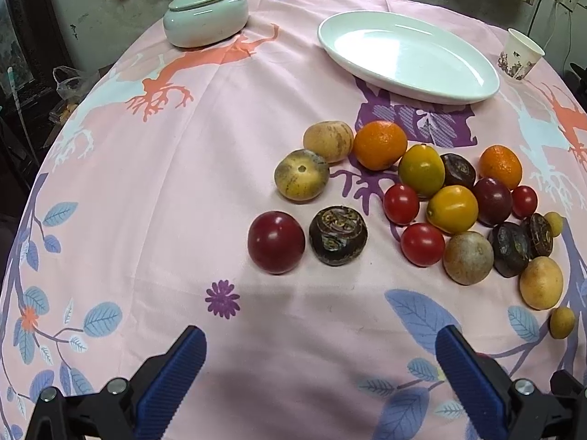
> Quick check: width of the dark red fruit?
roughly 3.7 cm
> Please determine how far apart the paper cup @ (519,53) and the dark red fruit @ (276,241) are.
roughly 46.5 cm
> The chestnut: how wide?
roughly 4.0 cm
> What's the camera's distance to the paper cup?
roughly 27.8 cm
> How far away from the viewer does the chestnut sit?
roughly 18.8 cm
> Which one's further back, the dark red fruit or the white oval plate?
the white oval plate
